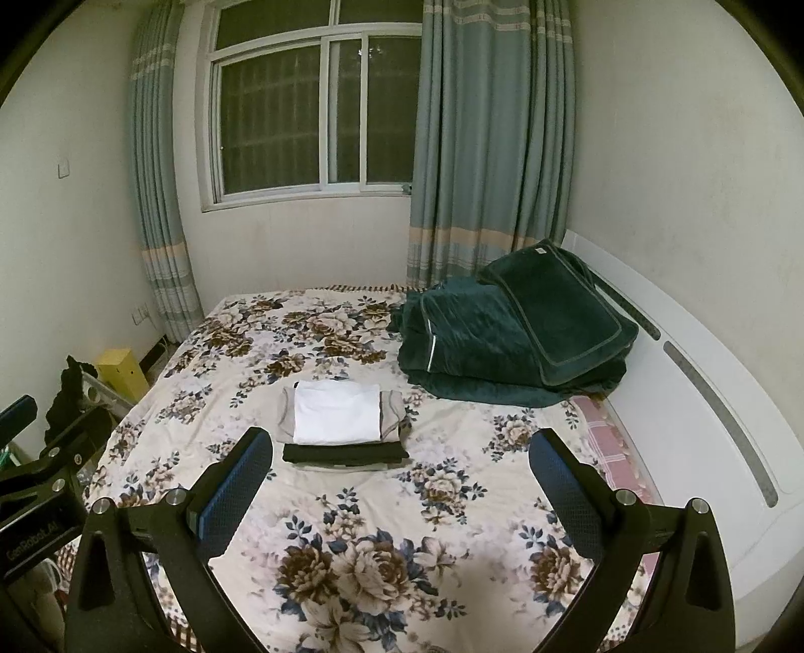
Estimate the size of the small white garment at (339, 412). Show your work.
Real size ≈ 21.9 cm
Opposite edges: (294, 412), (380, 412)
Size in pixels = 380 - 294 = 86 px
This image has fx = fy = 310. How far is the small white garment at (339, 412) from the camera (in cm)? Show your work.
Distance = focal length · real size / size in pixels = 310 · 21.9 / 86 = 78.9 cm
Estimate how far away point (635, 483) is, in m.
0.674
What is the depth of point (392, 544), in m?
0.604
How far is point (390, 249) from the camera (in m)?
1.673
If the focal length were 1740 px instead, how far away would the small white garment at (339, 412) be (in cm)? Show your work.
Distance = focal length · real size / size in pixels = 1740 · 21.9 / 86 = 443.1 cm
